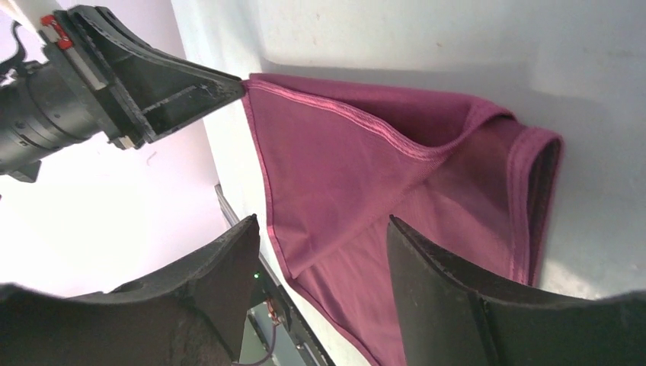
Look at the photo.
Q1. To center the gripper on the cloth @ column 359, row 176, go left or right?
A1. right

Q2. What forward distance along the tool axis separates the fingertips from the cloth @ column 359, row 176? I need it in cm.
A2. 4.6 centimeters

